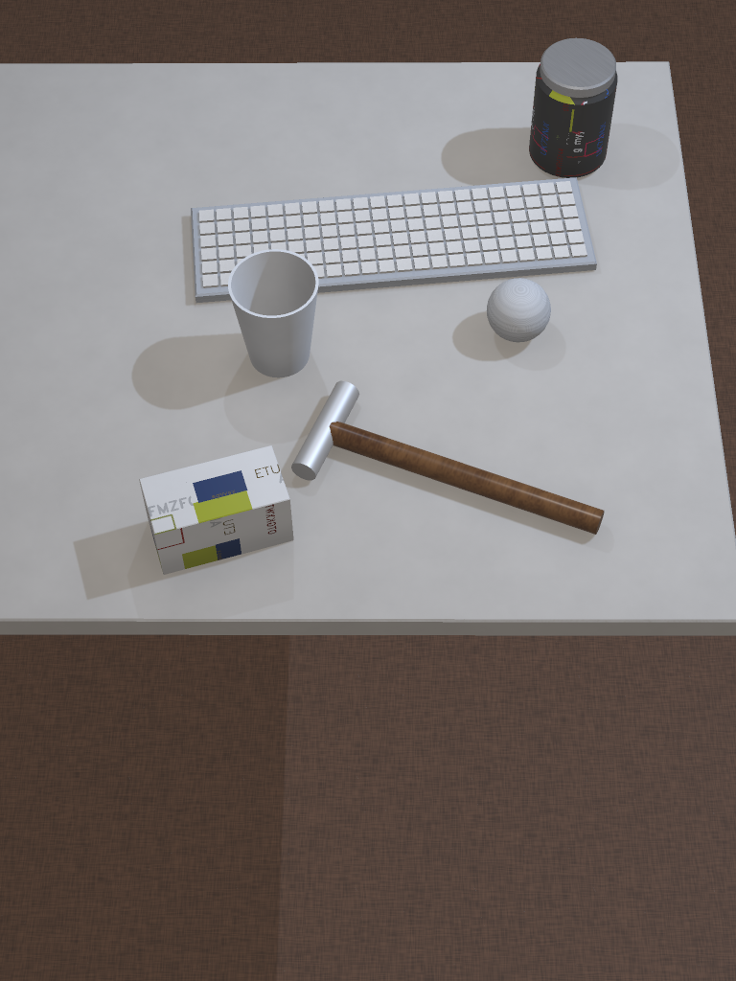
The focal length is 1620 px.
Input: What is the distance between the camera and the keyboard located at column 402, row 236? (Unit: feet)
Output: Depth: 5.8 ft.
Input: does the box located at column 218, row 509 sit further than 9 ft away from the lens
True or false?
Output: False
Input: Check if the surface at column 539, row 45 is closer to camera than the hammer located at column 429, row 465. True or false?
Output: False
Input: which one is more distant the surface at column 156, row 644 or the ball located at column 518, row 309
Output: The surface at column 156, row 644, by depth.
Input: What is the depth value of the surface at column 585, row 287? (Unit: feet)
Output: 5.7 ft, roughly.
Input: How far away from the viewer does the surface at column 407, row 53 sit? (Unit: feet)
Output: It's roughly 10.4 ft from the lens.
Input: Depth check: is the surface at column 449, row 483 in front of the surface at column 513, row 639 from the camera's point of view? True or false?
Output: True
